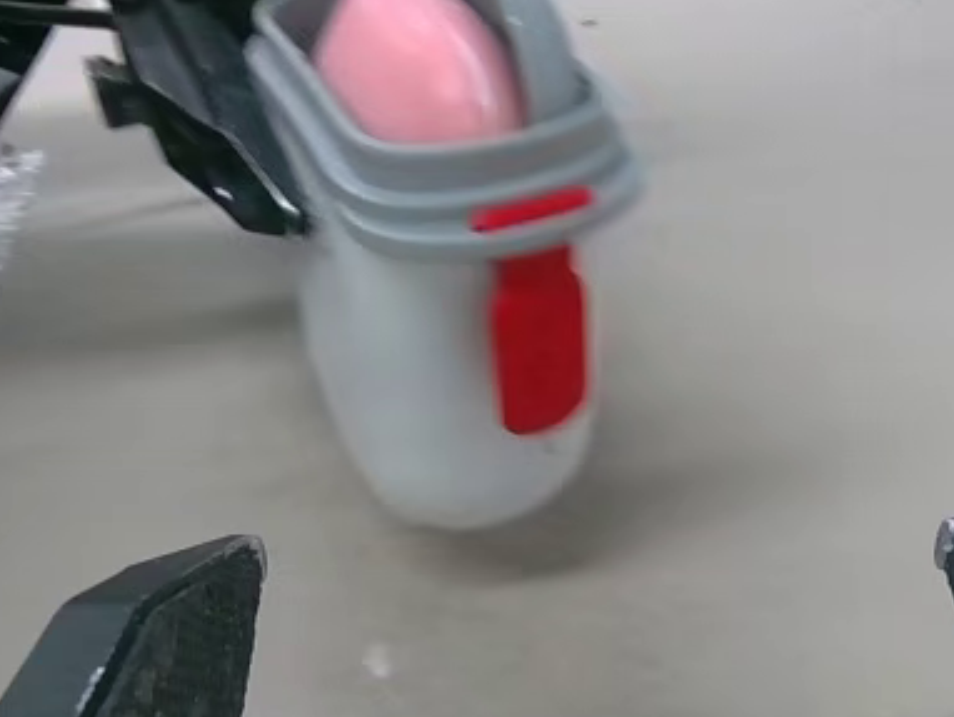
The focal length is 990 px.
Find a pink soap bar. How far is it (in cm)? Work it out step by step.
Position in the image: (408, 58)
Edge pixels: (362, 127), (476, 12)
Size in the image = √((476 − 362)² + (127 − 12)²) = 162 px
Actual size ≈ 2.4 cm
Depth = focal length × actual size / size in the image = 990 × 2.4 / 162 = 14.7 cm
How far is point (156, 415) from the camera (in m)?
0.243
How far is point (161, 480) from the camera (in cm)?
22.4
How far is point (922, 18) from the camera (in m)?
0.414
